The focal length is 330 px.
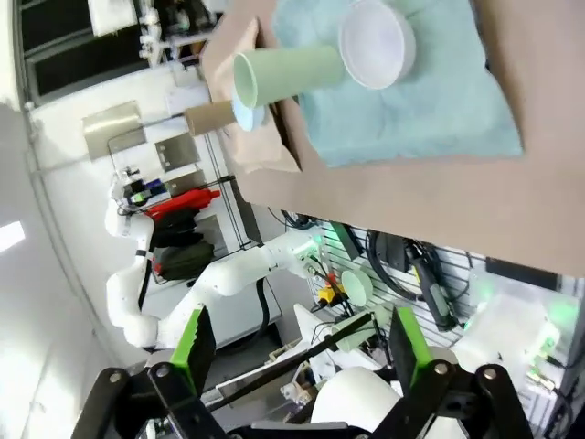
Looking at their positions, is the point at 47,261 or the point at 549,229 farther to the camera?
the point at 47,261

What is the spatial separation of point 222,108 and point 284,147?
27.8cm

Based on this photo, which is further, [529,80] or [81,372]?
[81,372]

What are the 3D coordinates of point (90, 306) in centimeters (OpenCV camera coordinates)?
(-289.2, 113.2, 394.1)

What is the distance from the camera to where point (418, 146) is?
412mm

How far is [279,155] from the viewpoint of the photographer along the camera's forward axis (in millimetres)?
779

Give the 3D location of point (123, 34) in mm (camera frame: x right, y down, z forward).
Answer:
(-2246, -2486, 3384)

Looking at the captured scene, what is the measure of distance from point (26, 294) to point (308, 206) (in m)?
3.479

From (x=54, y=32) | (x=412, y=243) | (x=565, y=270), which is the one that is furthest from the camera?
(x=54, y=32)

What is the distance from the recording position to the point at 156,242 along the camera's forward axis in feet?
13.342

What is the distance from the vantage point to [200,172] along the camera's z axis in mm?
4409

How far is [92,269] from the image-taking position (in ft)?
12.903

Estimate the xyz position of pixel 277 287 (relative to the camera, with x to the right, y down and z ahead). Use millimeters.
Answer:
(-287, 897, 4782)

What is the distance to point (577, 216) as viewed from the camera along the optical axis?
255mm

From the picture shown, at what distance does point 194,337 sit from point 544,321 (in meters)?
0.560

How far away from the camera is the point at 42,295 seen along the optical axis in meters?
2.905

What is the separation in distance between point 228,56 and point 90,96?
3.731 metres

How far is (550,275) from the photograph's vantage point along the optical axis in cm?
42.6

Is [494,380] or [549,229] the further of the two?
[549,229]

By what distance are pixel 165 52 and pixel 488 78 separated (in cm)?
385.0

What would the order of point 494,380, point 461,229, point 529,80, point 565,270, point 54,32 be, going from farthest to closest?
point 54,32 > point 461,229 > point 565,270 > point 529,80 > point 494,380

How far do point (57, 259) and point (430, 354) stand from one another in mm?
4619

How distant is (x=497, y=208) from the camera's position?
35.0cm
